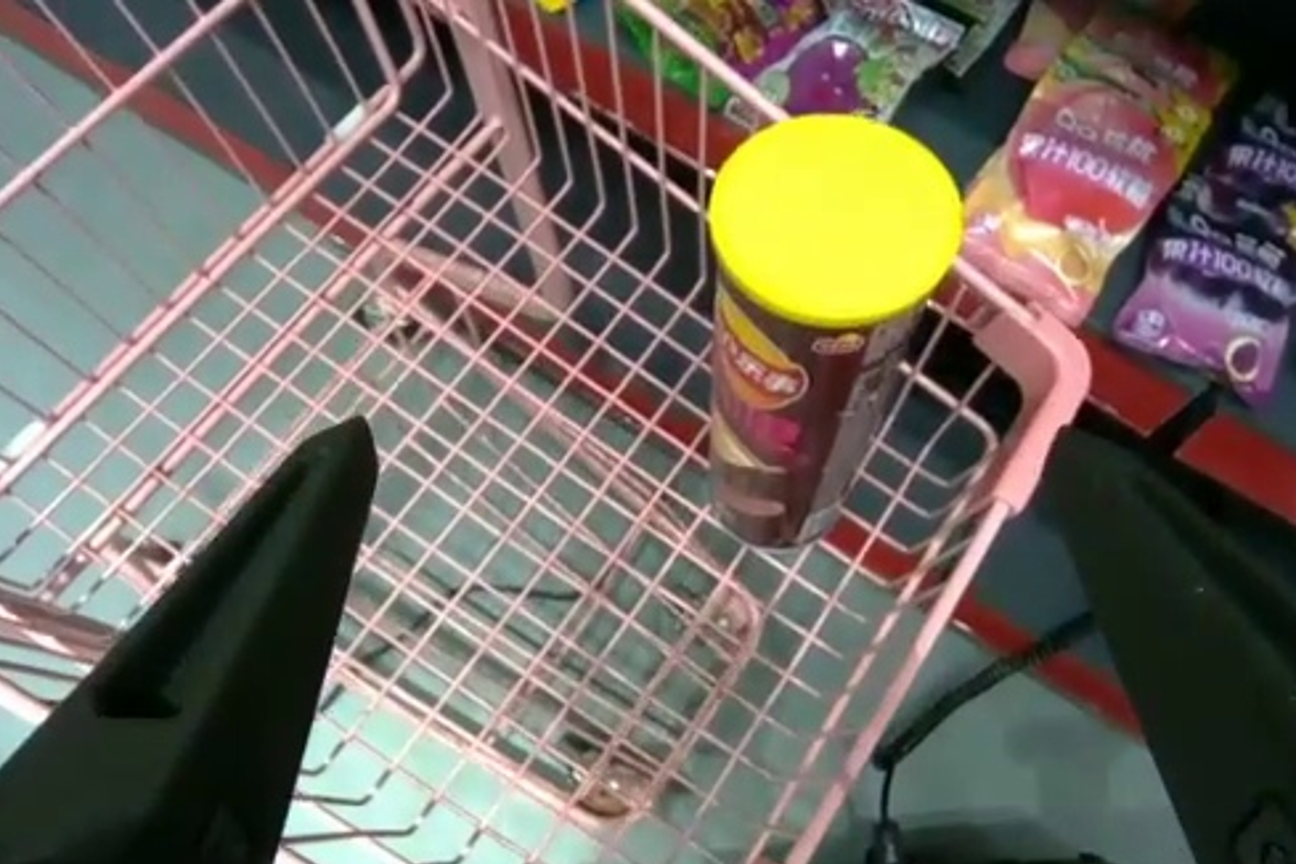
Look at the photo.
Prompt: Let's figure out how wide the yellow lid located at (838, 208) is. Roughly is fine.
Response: 0.07 meters

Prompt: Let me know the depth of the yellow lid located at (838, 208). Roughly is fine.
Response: 0.24 meters

